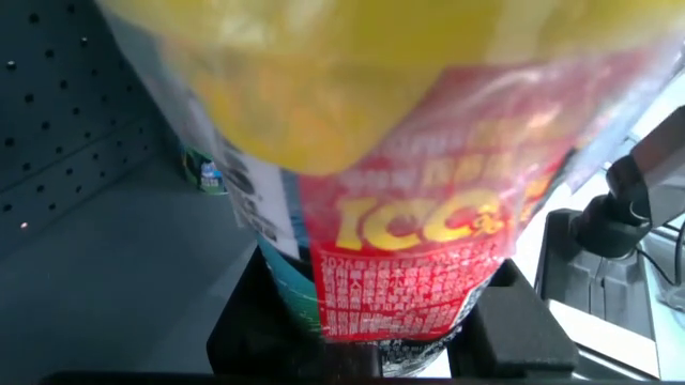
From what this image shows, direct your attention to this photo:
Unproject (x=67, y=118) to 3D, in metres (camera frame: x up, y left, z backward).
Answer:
(0.060, 0.206, -0.258)

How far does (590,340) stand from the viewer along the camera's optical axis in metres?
0.419

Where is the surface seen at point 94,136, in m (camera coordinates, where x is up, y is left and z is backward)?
(0.051, 0.205, -0.284)

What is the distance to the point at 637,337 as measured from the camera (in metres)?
0.436

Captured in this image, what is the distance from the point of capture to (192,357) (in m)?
0.250

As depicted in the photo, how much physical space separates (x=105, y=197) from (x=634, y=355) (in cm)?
60.9

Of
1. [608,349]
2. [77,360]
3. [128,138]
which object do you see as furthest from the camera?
[608,349]

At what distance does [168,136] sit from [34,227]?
0.139m

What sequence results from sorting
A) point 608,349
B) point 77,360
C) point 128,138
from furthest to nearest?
point 608,349, point 128,138, point 77,360

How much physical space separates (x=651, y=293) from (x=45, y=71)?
73.0 cm

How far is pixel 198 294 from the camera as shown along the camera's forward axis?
0.282 metres

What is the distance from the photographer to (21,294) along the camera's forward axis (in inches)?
9.64

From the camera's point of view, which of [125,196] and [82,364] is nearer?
[82,364]

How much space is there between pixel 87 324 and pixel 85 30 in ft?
0.681

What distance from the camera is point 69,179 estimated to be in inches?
11.05

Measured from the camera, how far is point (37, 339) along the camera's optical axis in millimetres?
231

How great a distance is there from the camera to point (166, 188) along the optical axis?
0.341m

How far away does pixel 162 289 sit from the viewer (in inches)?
10.89

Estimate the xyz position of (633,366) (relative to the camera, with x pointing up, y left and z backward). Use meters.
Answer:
(-0.199, -0.343, -0.407)

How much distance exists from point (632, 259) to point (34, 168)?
0.732 meters

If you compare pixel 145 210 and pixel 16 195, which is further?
pixel 145 210

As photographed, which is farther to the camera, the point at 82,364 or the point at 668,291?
the point at 668,291

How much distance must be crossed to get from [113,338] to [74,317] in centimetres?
3.3
